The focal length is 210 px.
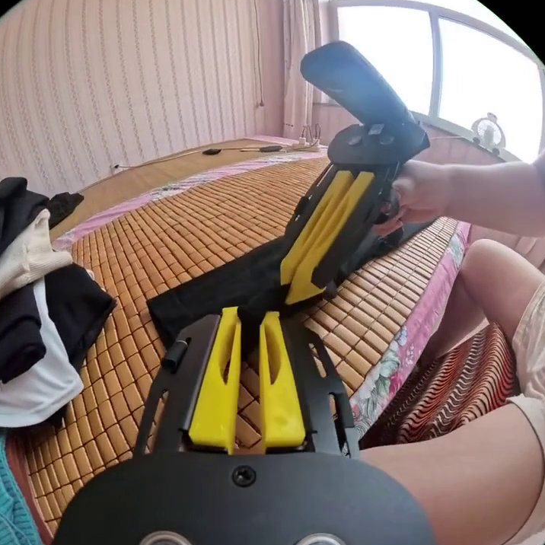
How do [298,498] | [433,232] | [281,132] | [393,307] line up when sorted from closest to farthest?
[298,498], [393,307], [433,232], [281,132]

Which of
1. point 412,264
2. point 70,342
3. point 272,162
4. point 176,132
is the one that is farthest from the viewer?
point 176,132

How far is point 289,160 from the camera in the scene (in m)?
1.200

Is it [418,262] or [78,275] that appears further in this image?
[418,262]

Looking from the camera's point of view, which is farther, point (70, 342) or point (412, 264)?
point (412, 264)

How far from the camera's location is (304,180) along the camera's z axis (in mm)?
898

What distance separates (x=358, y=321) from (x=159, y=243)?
50.4 centimetres

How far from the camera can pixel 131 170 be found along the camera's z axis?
136.7cm

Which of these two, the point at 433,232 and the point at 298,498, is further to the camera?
the point at 433,232

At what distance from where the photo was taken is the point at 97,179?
134.1cm

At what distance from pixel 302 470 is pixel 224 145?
2.060 meters

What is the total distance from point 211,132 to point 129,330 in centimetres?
217.3

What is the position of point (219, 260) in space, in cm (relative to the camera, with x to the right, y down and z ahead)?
(-11.5, -2.7, 46.2)

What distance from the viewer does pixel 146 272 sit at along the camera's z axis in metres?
0.435

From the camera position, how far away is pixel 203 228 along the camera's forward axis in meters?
0.573

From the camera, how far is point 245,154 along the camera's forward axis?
52.44 inches

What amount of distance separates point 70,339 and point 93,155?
1.866 metres

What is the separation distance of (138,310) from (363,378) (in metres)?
0.406

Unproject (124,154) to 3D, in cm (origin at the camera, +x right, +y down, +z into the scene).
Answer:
(-120.1, -105.6, 141.6)

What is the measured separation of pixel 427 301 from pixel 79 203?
1704mm

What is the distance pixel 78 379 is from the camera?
190 mm

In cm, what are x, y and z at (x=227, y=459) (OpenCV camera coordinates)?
(-1.1, 4.9, 4.1)

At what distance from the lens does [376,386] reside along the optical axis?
10.54 inches
